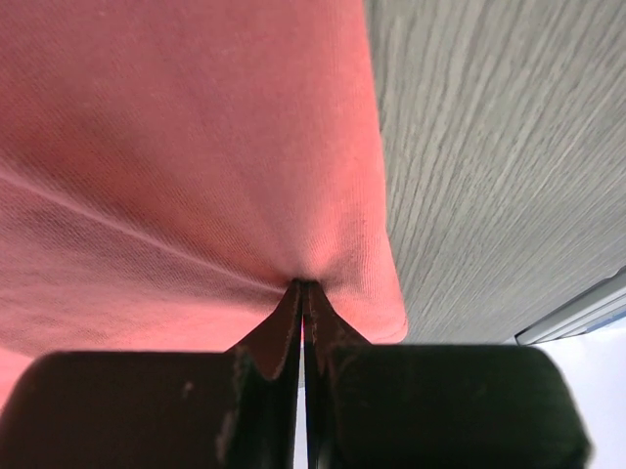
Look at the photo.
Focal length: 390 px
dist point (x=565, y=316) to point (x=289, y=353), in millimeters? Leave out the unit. 339
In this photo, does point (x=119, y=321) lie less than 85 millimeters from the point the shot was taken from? No.
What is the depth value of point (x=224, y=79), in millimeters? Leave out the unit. 64
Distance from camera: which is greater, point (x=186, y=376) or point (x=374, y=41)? point (x=374, y=41)
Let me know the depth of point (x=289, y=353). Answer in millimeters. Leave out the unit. 77
